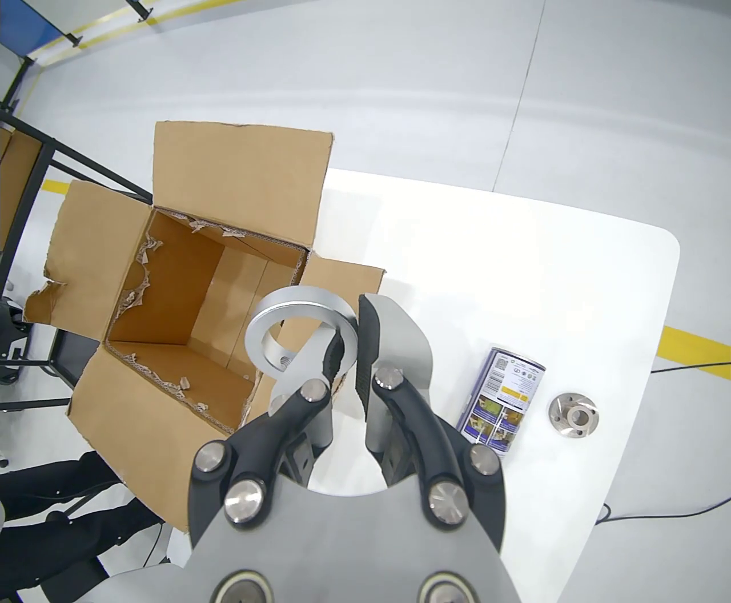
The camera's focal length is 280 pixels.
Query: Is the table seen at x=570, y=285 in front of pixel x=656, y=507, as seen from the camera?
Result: yep
